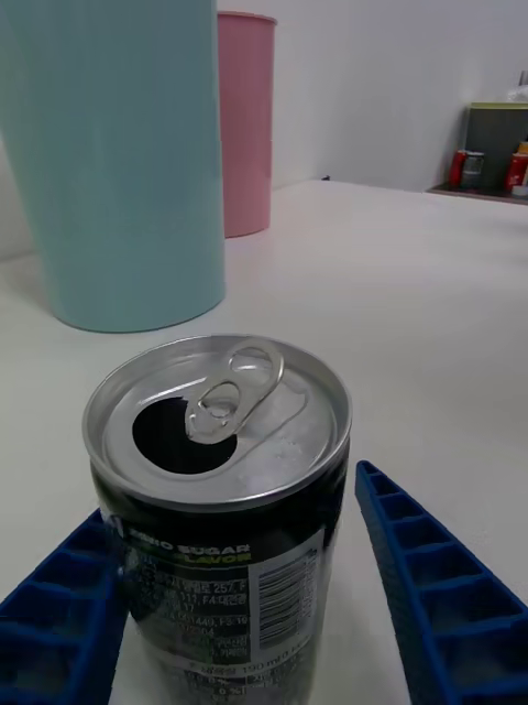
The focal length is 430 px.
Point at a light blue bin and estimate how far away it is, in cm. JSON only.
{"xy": [112, 143], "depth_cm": 25.9}
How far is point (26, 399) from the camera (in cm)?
26.1
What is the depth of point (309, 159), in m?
0.847
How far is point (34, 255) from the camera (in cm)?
48.5
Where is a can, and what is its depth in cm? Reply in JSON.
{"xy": [473, 165], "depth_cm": 135.2}
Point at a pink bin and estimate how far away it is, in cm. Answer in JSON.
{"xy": [244, 50], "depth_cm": 43.7}
